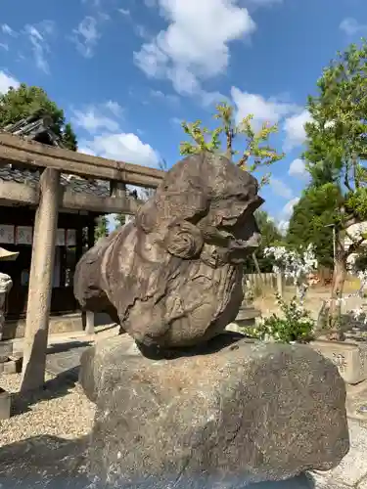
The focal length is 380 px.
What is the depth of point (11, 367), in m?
6.086
